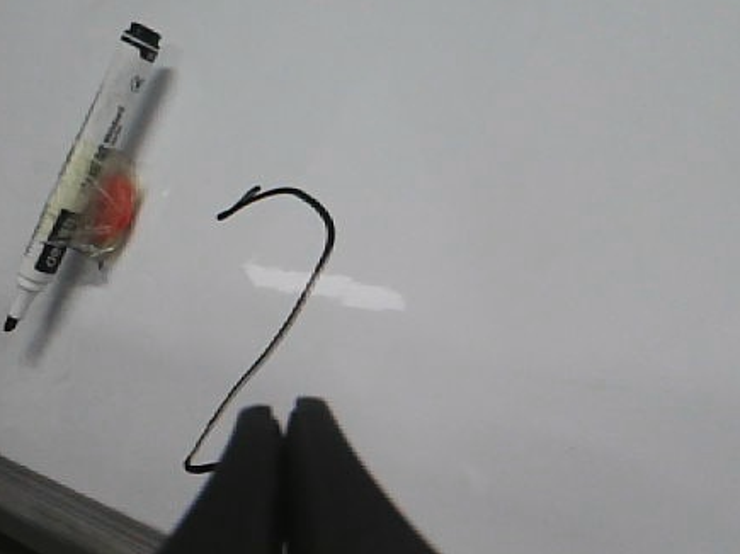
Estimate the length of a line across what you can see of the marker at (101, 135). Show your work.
True size ≈ 14.2 cm
Edges: (14, 328), (150, 30)
Size in the image = √((150 − 14)² + (328 − 30)²) = 328 px
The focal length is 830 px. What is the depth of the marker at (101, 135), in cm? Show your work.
Depth = focal length × true size / size in the image = 830 × 14.2 / 328 = 35.9 cm
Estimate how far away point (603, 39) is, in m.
0.253
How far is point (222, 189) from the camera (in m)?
0.328
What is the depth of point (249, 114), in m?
0.328
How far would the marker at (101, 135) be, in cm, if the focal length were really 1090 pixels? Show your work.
Depth = focal length × true size / size in the image = 1090 × 14.2 / 328 = 47.2 cm
